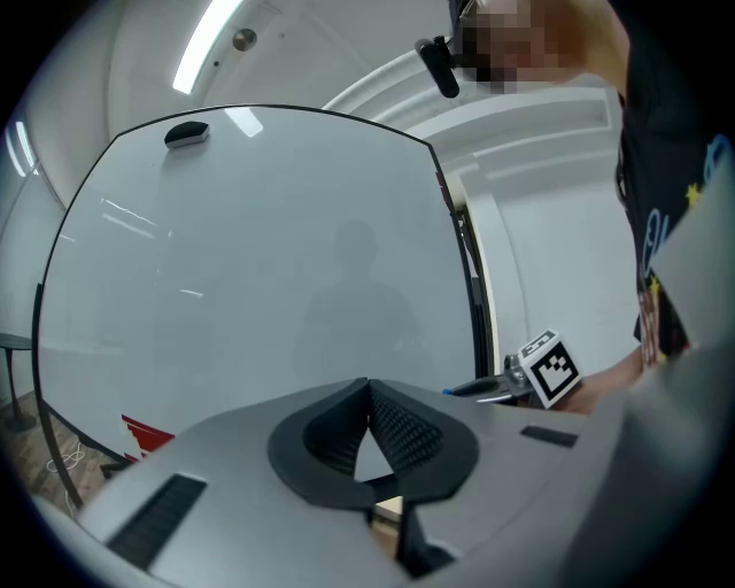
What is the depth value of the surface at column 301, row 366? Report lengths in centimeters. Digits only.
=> 23.3
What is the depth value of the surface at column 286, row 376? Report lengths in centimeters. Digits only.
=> 22.3
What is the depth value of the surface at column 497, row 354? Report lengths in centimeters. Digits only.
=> 51.6
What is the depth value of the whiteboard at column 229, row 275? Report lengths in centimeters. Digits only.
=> 22.2
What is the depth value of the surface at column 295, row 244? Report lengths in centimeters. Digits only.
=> 26.7
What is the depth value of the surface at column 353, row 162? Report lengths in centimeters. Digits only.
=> 34.4
